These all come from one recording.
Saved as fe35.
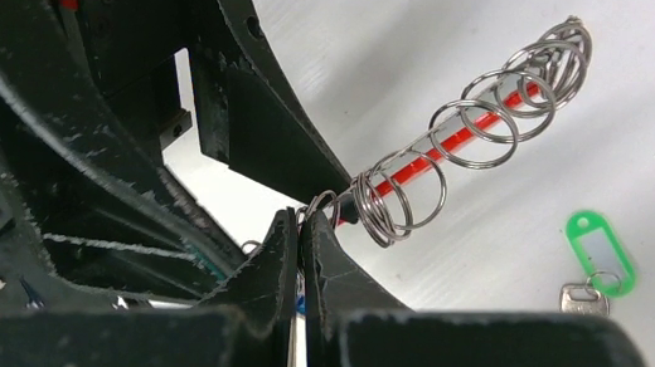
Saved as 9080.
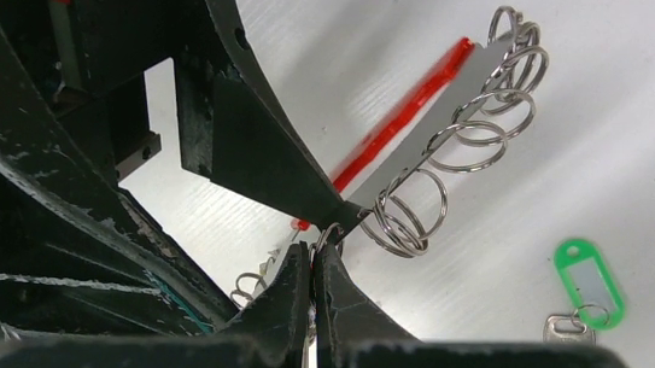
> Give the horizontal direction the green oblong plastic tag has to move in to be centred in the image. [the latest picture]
left
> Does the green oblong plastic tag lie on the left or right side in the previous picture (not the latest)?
right
